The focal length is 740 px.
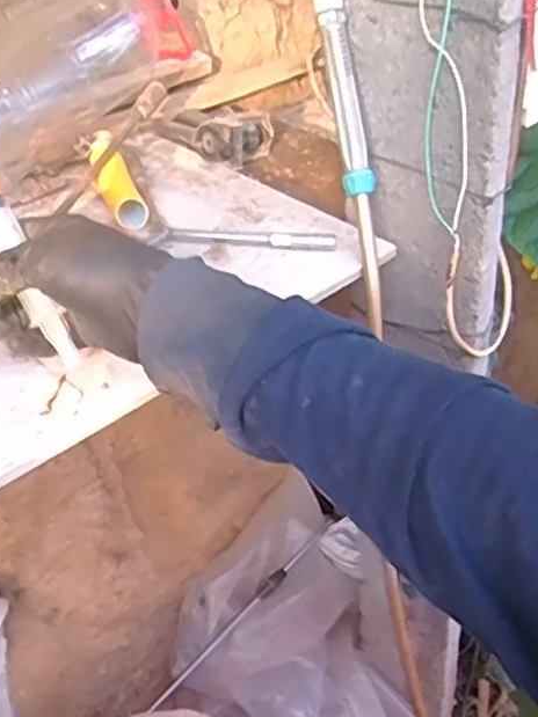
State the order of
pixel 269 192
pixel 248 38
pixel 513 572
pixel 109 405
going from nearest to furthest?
pixel 513 572, pixel 109 405, pixel 269 192, pixel 248 38

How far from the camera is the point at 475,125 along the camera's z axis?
1.705 ft

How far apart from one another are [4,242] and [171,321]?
13.0 centimetres

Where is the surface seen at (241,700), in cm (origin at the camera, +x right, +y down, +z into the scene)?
(-3.5, 44.6, 94.2)

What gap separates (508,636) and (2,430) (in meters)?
0.299

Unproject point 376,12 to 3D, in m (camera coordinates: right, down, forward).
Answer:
(0.077, -0.245, 0.539)

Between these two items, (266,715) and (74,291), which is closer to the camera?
(74,291)

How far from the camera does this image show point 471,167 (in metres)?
0.536

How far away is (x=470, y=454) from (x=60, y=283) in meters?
0.229

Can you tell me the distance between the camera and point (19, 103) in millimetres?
611

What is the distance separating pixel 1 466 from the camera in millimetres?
417

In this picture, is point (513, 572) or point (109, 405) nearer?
point (513, 572)

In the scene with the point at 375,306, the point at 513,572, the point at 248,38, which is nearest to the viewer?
the point at 513,572

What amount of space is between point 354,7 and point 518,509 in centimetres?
39.9

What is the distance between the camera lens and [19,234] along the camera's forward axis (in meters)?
0.450

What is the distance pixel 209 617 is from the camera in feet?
3.047

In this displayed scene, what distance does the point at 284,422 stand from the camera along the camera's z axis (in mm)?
378

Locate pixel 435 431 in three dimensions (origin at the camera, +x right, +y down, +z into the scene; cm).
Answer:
(7.6, 3.4, 33.3)

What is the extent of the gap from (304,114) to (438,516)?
685mm

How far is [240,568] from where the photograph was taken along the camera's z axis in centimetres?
92.6

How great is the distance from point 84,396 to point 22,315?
62 millimetres

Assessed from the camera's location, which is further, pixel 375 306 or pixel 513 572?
pixel 375 306

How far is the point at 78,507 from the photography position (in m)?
0.841
